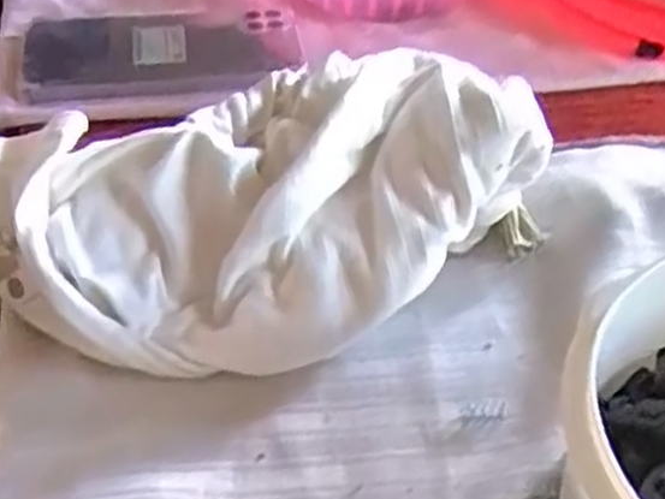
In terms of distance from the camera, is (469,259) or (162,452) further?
(469,259)

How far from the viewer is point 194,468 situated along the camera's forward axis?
0.317m

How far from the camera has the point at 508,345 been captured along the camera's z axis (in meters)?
0.373

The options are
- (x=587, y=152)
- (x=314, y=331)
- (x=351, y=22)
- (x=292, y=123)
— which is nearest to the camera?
(x=314, y=331)

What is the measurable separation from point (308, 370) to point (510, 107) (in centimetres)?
13.7

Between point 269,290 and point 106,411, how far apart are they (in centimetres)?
8.3

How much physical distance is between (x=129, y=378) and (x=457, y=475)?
0.446ft

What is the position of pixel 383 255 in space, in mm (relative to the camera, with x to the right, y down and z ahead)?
(20, 3, 356)

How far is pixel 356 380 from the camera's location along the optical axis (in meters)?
0.358

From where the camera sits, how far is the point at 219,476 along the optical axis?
0.316 meters

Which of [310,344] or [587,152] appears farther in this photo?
[587,152]

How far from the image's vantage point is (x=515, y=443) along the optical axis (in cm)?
33.5

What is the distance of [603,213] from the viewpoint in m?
0.403

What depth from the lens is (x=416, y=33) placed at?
22.13 inches

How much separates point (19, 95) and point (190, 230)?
19.1cm

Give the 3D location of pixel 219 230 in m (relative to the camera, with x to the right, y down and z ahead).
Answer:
(-0.048, -0.008, 0.370)

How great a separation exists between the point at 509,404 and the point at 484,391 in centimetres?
1.1

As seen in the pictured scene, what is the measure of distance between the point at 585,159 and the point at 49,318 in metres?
0.266

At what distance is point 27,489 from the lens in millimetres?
308

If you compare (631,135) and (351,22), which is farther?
(351,22)

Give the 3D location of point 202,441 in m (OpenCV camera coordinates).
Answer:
(-0.050, 0.074, 0.327)

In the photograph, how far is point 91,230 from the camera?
1.208 feet

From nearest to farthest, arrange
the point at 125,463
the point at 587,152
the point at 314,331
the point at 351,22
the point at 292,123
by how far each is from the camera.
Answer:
the point at 125,463, the point at 314,331, the point at 292,123, the point at 587,152, the point at 351,22
